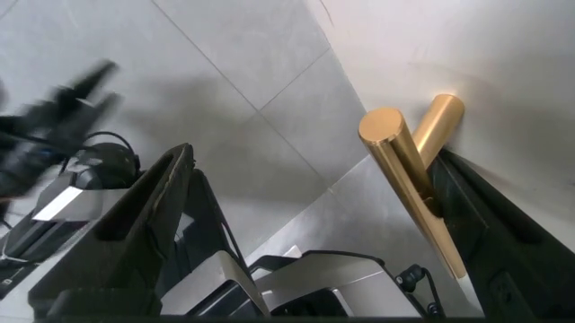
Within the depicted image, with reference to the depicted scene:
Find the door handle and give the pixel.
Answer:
[418,179]

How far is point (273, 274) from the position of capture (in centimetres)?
65.8

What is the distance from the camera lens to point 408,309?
0.542 metres

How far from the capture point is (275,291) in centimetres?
62.8
